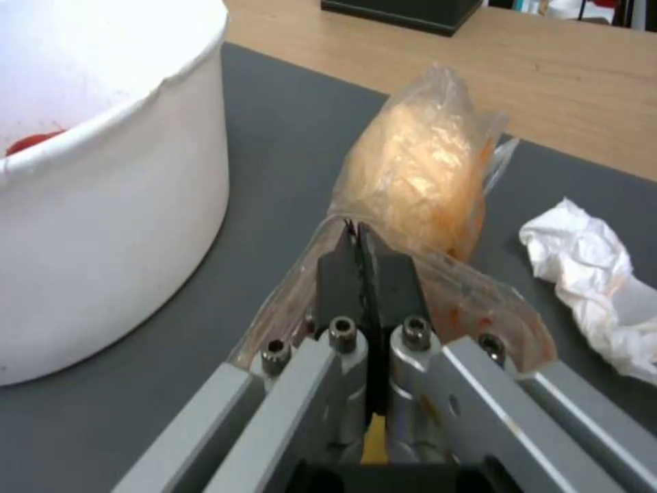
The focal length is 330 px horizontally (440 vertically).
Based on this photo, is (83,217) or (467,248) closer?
(83,217)

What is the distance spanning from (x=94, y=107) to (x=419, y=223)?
0.263 m

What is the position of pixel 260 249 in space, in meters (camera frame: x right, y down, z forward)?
(-0.045, 0.003, 0.213)

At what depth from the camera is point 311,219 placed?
0.226 m

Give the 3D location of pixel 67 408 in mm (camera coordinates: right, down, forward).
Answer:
(-130, 62, 163)

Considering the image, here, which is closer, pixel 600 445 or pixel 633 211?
pixel 600 445

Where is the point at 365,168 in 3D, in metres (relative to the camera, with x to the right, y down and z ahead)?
(0.019, -0.030, 0.178)

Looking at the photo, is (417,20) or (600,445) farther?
(417,20)

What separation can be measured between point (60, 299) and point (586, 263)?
240 mm

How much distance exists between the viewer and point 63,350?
5.85 inches

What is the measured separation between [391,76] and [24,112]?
1.028ft

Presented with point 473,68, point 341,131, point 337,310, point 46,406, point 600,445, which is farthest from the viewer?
point 473,68

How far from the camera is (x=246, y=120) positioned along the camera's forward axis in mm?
302

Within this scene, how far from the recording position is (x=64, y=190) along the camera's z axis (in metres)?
0.114

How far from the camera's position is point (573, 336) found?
163 millimetres

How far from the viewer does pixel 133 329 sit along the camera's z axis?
17.4 cm

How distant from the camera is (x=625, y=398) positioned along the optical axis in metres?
0.145

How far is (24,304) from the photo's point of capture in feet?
0.411

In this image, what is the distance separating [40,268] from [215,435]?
4.01 inches

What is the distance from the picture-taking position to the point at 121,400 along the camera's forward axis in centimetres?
16.4

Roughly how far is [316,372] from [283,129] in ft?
0.777

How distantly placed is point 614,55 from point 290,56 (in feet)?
1.153

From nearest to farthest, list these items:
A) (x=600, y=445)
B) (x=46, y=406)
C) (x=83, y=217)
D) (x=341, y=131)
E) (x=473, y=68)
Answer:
(x=600, y=445), (x=83, y=217), (x=46, y=406), (x=341, y=131), (x=473, y=68)
